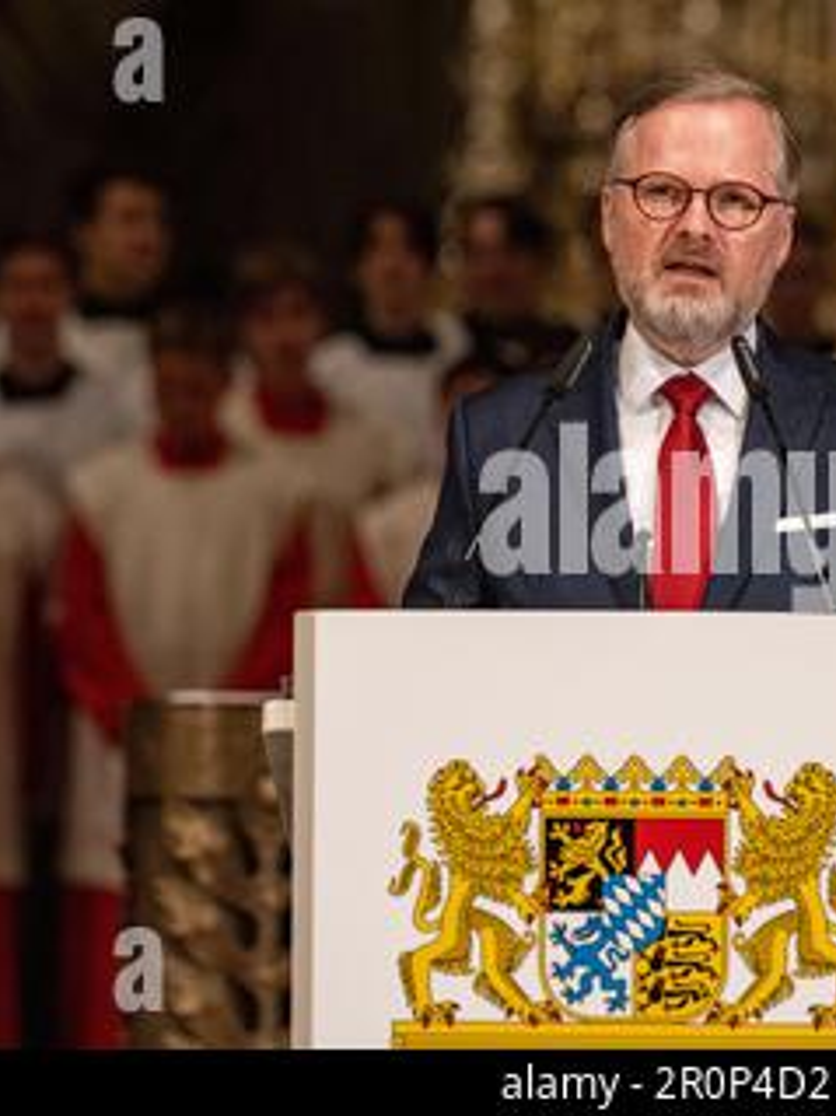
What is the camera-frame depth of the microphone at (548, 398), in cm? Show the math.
Edge pixels: (593, 329), (461, 557)
Real size parallel to the image plane ≈ 31.9 cm
Size in the image = √((593 − 461)² + (557 − 329)²) = 263 px
Focal length ≈ 4580 px
Depth = focal length × real size ÷ size in the image = 4580 × 31.9 ÷ 263 = 555.5 cm
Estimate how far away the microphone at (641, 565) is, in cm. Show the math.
Edge pixels: (643, 530), (642, 610)
Real size parallel to the image plane ≈ 9.6 cm
Size in the image = √((643 − 642)² + (610 − 530)²) = 80 px
Depth = focal length × real size ÷ size in the image = 4580 × 9.6 ÷ 80 = 549.6 cm
